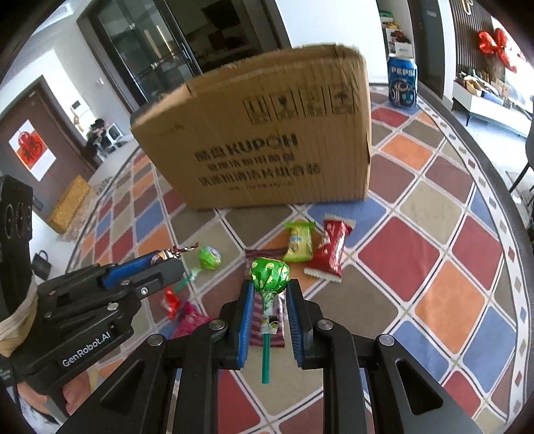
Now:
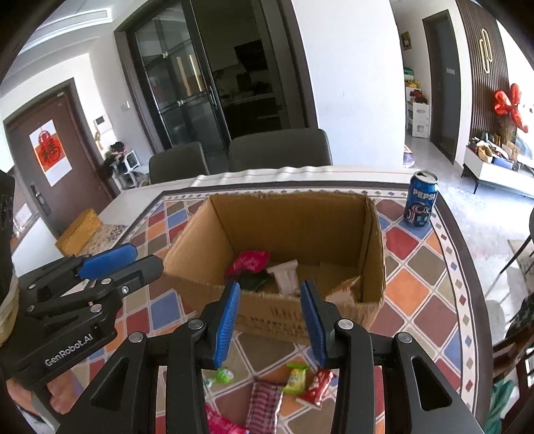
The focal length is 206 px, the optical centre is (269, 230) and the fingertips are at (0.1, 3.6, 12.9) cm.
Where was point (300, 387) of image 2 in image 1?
[307, 252]
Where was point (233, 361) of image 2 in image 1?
[220, 240]
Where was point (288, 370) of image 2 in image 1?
[288, 231]
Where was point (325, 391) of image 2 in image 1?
[340, 254]
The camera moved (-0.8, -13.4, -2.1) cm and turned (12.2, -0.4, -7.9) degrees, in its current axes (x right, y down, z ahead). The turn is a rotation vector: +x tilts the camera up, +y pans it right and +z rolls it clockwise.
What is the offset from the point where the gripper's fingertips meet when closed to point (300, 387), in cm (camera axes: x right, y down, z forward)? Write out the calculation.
In image 1: (307, 252)
Lens distortion: too large to triangulate
Depth by eye ≈ 20.2 cm
Right of the camera ≈ 3.9 cm
Down from the camera ≈ 19.8 cm
Offset = (right, down, depth) - fingertips = (3.9, 19.8, 20.2) - (0.1, 3.6, 12.9) = (3.8, 16.2, 7.3) cm
Between the fingers? no
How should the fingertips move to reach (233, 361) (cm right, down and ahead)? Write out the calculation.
In image 1: (220, 240)
Lens distortion: too large to triangulate
Depth by eye ≈ 25.4 cm
Right of the camera ≈ -5.3 cm
Down from the camera ≈ 19.1 cm
Offset = (right, down, depth) - fingertips = (-5.3, 19.1, 25.4) - (0.1, 3.6, 12.9) = (-5.4, 15.5, 12.5) cm
Between the fingers? no
